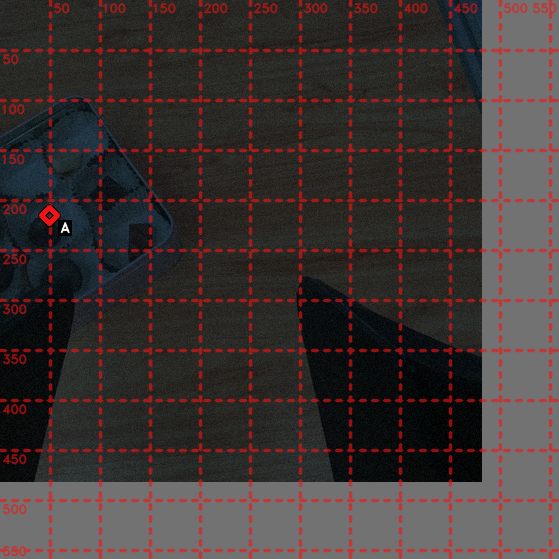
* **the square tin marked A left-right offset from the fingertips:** 125 mm left
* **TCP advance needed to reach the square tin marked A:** 188 mm
